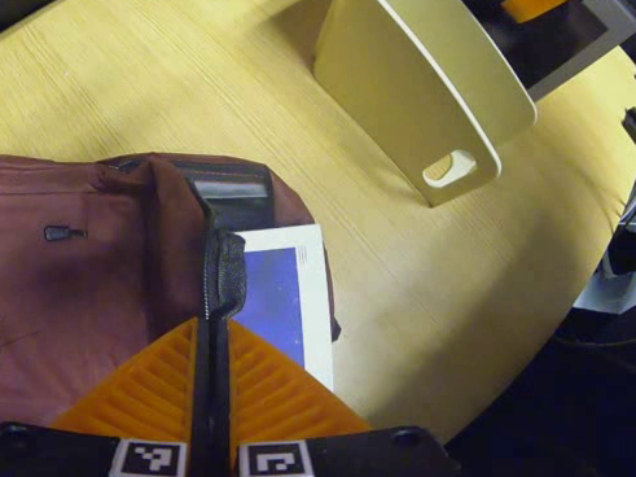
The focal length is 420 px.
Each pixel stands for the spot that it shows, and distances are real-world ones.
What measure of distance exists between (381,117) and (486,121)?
0.129 m

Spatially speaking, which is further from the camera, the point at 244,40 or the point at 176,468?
the point at 244,40

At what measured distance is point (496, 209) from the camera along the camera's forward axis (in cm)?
52.8

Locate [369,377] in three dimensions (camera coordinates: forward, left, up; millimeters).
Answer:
(462, -69, -184)

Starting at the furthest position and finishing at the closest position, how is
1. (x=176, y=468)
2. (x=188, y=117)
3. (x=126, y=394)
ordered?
(x=188, y=117)
(x=126, y=394)
(x=176, y=468)

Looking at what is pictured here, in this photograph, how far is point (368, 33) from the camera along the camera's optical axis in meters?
0.339

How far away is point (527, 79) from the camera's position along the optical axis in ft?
1.284

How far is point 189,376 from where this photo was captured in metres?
0.110

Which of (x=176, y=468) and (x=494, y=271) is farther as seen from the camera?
(x=494, y=271)

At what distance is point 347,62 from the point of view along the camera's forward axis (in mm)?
404

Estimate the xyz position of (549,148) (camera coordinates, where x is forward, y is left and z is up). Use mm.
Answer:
(573, -378, 133)

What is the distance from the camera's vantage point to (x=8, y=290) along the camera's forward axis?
290 millimetres

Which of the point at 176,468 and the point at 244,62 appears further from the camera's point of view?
the point at 244,62

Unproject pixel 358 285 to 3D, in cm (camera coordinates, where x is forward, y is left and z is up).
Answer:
(46.7, -4.7, -6.1)

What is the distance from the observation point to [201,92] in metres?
0.442

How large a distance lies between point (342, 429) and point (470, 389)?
485 millimetres

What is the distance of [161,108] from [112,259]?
8.64 inches

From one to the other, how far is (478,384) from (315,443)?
50.5 cm

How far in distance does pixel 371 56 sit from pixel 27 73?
420 millimetres

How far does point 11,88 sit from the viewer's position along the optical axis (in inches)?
14.89

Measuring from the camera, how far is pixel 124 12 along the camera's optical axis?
0.425 m

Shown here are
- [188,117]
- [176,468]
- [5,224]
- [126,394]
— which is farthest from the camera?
[188,117]

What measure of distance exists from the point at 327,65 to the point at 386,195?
0.183m
